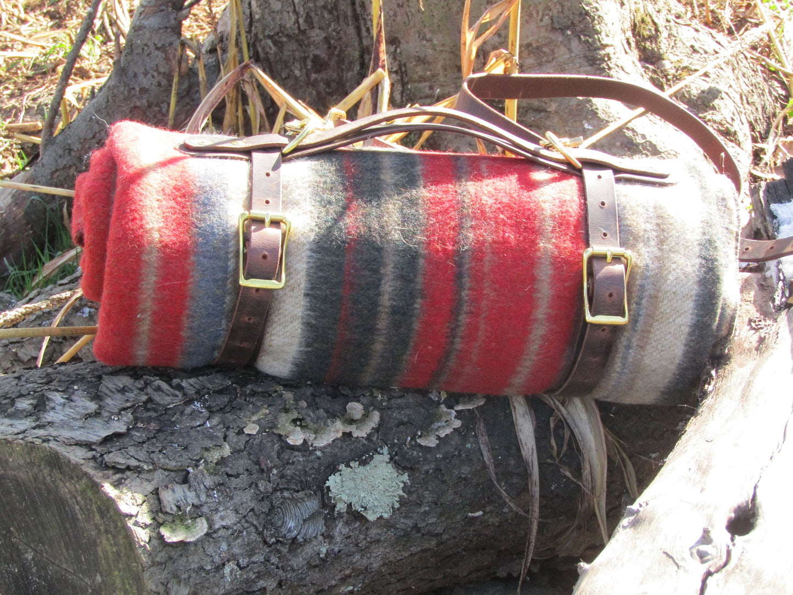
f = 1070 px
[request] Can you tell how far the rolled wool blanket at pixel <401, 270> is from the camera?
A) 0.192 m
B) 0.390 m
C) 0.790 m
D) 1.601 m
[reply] C)
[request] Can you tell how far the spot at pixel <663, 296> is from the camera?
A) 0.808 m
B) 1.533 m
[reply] A)
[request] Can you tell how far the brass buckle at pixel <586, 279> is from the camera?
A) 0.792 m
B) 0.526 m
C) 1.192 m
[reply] A)
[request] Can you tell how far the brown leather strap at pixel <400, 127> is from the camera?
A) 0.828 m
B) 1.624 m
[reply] A)
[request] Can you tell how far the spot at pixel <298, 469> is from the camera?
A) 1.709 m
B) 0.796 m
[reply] B)
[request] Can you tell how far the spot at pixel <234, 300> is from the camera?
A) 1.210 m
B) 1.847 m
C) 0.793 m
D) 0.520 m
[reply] C)
